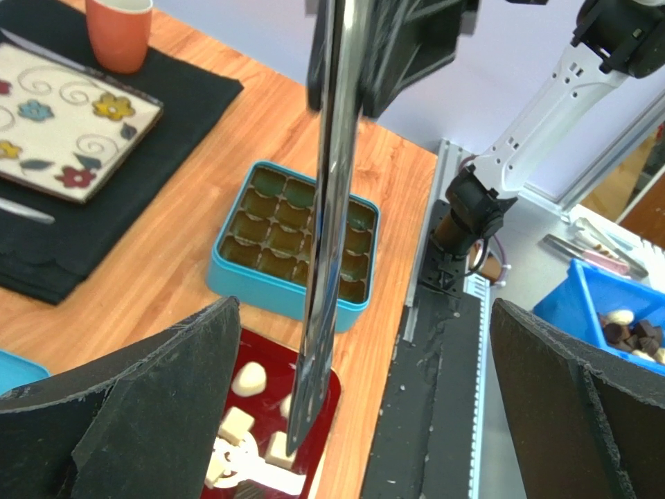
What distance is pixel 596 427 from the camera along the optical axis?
0.075 metres

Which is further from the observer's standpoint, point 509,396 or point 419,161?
point 419,161

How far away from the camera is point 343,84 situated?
13.5 cm

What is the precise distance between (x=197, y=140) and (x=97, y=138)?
125mm

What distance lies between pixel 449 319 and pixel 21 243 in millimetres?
503

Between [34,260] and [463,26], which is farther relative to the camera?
[34,260]

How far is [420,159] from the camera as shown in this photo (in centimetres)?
84.7

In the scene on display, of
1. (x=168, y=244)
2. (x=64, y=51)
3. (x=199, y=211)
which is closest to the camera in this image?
(x=168, y=244)

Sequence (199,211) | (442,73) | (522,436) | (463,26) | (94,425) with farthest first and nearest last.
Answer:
(442,73), (199,211), (463,26), (522,436), (94,425)

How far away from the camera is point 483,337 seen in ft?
2.012

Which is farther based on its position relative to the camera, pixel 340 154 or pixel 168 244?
pixel 168 244

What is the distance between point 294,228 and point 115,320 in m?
0.221

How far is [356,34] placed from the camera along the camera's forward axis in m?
0.136

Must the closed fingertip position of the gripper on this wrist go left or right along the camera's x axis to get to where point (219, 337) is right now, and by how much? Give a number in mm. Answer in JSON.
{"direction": "left", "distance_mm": 42}

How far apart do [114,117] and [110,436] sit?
62.6 centimetres

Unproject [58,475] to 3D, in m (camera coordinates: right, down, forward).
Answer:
(-0.038, 0.031, 0.064)

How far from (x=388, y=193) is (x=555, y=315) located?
32.0 centimetres

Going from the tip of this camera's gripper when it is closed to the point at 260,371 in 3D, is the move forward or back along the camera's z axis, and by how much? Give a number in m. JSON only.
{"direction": "forward", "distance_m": 0.312}

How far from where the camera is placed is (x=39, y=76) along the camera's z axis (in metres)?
0.612

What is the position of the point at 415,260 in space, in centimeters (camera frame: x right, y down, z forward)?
(12.5, 1.6, 67.0)

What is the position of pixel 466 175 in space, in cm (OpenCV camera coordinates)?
(18.2, -10.0, 59.9)

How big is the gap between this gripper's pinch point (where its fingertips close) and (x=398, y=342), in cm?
43.3

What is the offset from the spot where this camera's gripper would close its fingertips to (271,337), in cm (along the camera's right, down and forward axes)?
(-7.5, 7.5, 34.1)

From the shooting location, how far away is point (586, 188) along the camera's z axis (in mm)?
870

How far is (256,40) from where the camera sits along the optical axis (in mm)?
874

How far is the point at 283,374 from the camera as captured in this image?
0.483 metres

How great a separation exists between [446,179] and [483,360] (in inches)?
14.66
